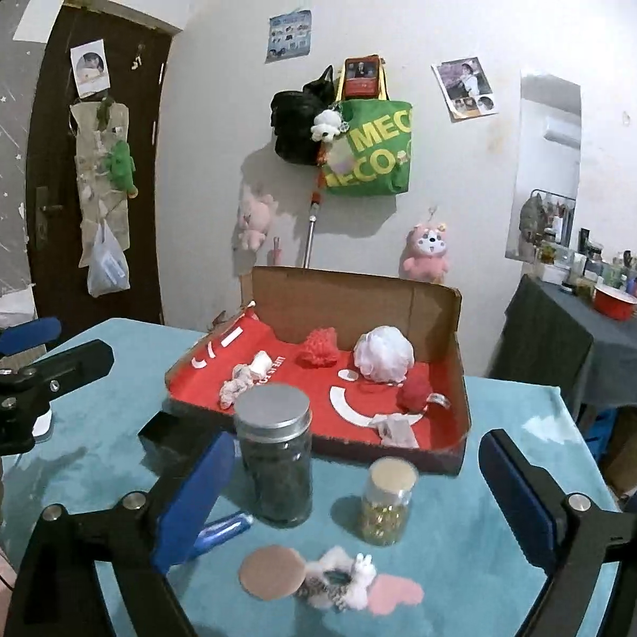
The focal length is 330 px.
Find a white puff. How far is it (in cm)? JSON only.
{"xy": [384, 354], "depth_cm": 47.3}
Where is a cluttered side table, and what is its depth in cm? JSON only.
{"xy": [635, 343], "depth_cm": 65.5}
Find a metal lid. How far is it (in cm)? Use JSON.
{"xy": [273, 409], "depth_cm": 22.5}
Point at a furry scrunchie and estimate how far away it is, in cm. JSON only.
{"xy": [338, 580], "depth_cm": 20.9}
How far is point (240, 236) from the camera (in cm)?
133.7
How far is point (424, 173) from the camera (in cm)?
117.8
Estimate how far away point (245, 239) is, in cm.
132.5
